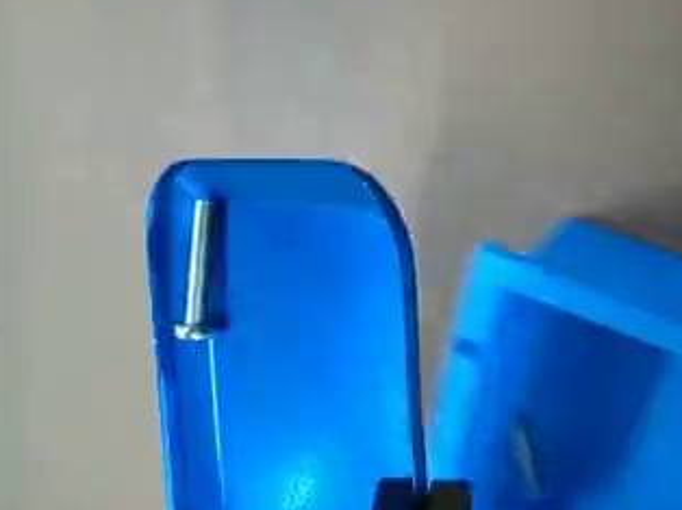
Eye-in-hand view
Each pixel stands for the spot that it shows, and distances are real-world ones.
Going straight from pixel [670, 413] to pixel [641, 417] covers 12 mm.
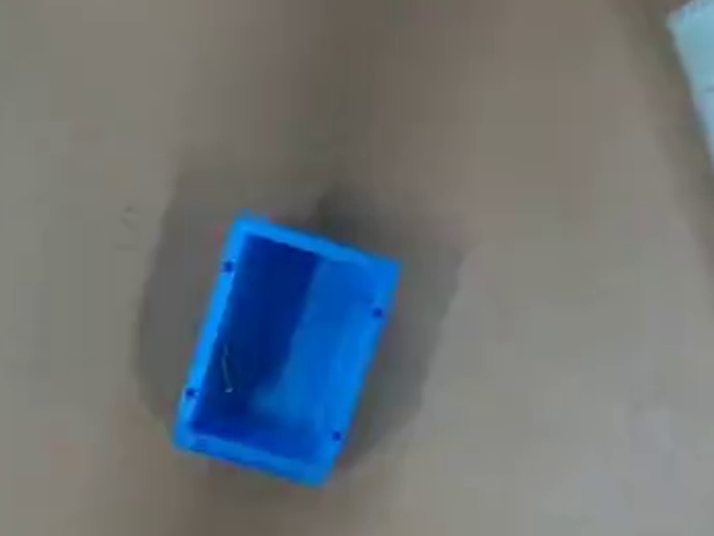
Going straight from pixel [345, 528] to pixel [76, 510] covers 213 mm.
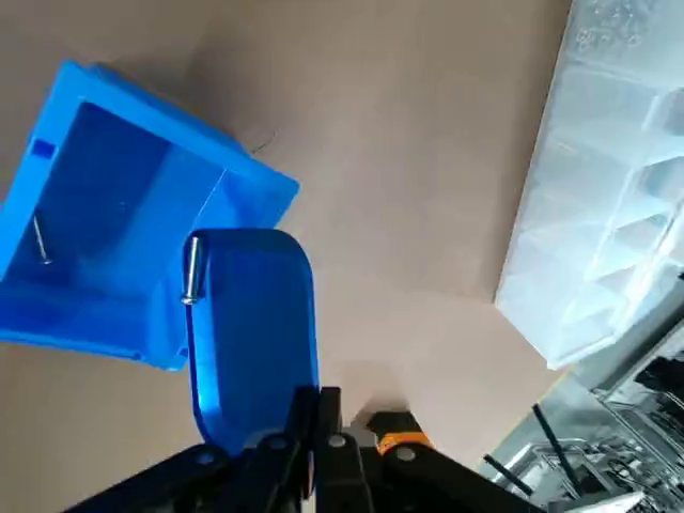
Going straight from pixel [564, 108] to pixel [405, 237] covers 171 mm.
